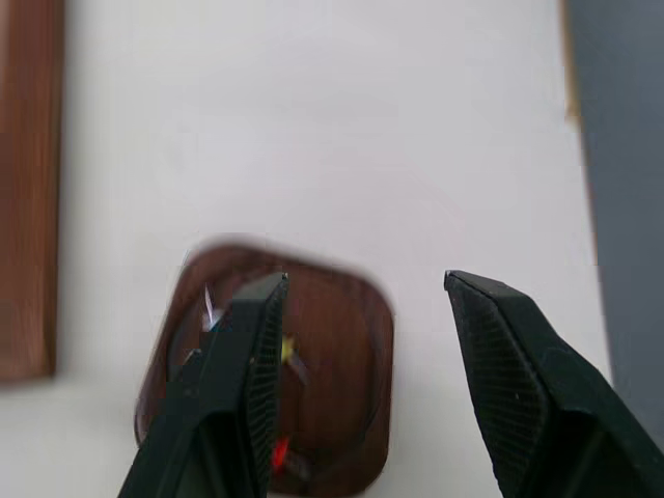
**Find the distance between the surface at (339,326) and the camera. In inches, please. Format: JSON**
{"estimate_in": 6.8}

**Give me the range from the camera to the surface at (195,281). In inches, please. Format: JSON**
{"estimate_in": 6.3}

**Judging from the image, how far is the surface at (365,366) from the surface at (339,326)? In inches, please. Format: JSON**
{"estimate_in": 0.8}

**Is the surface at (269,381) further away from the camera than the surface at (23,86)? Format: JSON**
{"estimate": false}

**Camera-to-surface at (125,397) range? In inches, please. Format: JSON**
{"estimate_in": 5.6}

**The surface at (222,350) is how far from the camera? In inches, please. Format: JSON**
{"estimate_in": 2.6}

